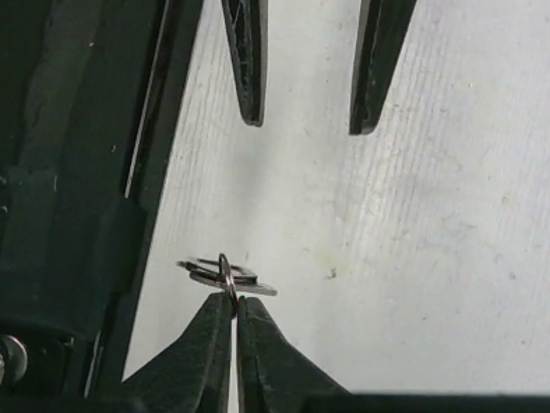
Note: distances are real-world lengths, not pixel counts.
Kindly provide the distance between the spot at (39, 247) and the spot at (159, 17). Answer: 15.5 centimetres
Which sits in front relative to the camera, the spot at (271, 394) or the spot at (39, 247)? Answer: the spot at (271, 394)
Calculate the distance from the spot at (525, 286) to the spot at (151, 45). Answer: 25.8 centimetres
Let me know whether the spot at (151, 45) is farther from the camera than 80 centimetres. Answer: no
What's the as-the-crow-flies distance from the spot at (271, 394) to the spot at (90, 296)? Answer: 26.4 centimetres
How far from the camera would you say the spot at (525, 286) is? Answer: 31.7 centimetres
please estimate depth for the spot at (159, 17) Answer: 33.0 centimetres
